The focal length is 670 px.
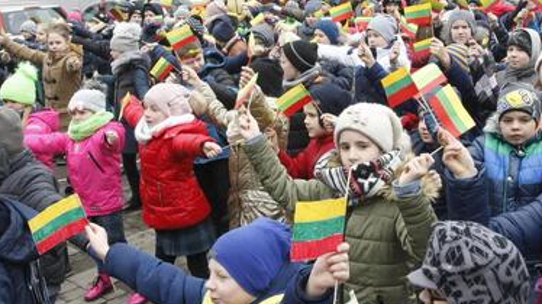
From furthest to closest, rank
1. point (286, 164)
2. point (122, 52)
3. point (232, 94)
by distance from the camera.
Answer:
point (122, 52) > point (232, 94) > point (286, 164)

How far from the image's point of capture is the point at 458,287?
6.49 feet

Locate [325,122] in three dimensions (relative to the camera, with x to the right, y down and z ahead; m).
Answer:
(0.37, -0.19, 4.38)

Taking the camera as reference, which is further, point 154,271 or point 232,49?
point 232,49

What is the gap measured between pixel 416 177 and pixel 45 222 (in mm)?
1427

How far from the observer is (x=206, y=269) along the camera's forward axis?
5.22 m

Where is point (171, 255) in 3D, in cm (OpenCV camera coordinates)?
(-72, 77, 505)

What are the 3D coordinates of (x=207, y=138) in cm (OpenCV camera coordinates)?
(-43, -9, 477)

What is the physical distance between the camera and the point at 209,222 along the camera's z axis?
5083 mm

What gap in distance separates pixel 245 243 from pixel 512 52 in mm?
3613

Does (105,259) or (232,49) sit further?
(232,49)

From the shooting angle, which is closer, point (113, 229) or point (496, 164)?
point (496, 164)

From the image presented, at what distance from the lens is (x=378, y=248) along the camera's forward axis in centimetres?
319

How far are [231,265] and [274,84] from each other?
4.37 metres

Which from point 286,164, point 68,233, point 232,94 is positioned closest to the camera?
point 68,233

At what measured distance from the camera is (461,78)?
5137mm

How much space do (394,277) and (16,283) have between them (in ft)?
5.64

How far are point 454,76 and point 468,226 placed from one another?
328 cm

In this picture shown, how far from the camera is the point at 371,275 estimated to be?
323 cm

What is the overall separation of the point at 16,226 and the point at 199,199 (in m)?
2.02

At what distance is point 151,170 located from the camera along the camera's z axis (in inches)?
192

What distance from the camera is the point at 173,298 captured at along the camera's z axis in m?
2.62

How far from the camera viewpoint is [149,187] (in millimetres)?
4926
